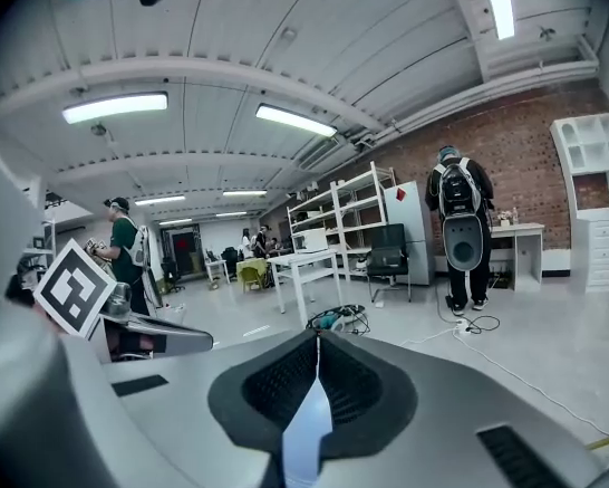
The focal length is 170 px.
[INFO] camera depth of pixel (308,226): 4.70 meters.
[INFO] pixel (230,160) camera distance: 3.04 meters.
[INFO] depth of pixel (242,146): 2.87 meters.
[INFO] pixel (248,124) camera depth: 2.30 meters.
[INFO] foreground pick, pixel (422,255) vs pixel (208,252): Pixel (422,255).
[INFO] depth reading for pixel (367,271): 1.90 meters.
